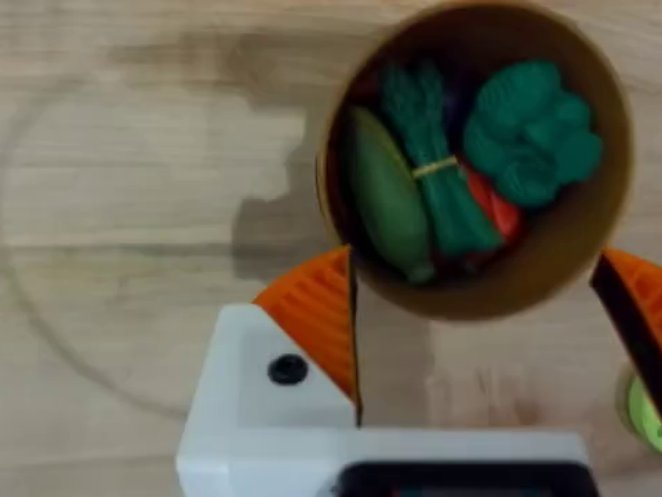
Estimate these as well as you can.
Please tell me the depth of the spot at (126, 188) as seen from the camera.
29.4 cm
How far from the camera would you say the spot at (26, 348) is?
30.5 cm
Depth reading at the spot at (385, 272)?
25.3 cm
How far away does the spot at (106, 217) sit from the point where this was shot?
29.6 cm
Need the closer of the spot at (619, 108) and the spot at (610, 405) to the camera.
the spot at (619, 108)
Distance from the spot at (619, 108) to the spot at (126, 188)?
25.7 cm
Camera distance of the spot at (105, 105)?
28.5 cm
